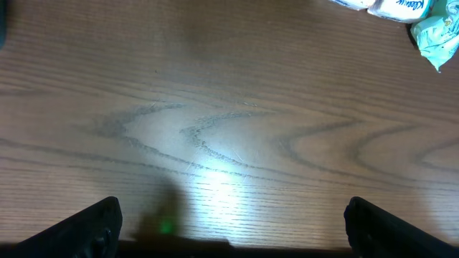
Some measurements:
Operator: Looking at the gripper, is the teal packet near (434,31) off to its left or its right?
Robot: Right.
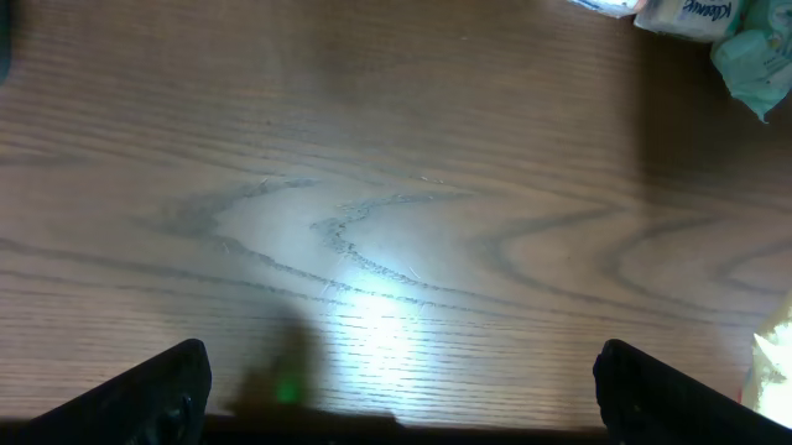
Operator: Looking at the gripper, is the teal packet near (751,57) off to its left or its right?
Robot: Right.
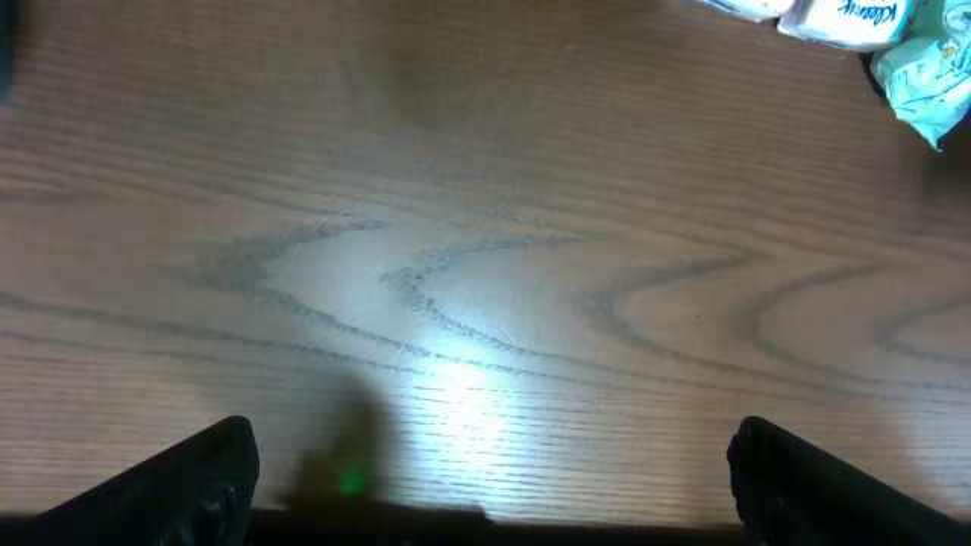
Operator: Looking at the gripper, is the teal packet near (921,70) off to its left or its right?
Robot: Right.
